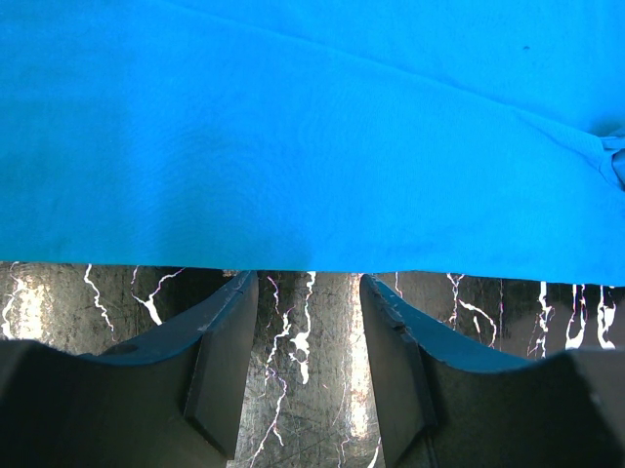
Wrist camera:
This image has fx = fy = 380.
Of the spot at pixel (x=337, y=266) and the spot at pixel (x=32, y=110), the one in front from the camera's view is the spot at pixel (x=32, y=110).
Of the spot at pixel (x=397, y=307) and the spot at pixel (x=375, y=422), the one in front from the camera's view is the spot at pixel (x=397, y=307).
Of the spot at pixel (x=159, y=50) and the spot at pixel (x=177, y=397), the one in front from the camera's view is the spot at pixel (x=177, y=397).
